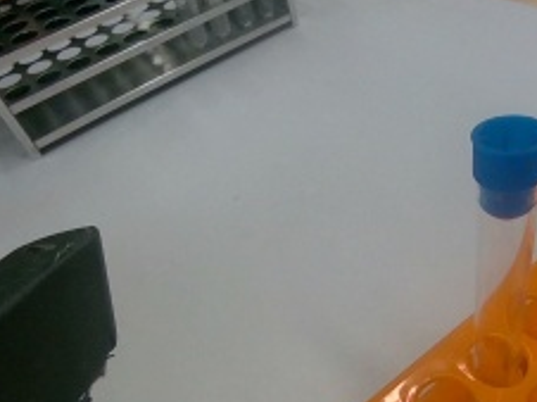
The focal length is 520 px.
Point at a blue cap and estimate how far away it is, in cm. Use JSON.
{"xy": [509, 139], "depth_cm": 11.0}
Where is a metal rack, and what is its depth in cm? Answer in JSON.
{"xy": [105, 36], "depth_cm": 38.1}
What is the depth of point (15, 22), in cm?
36.9
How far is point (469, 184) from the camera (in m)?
0.284
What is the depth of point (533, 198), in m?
0.117
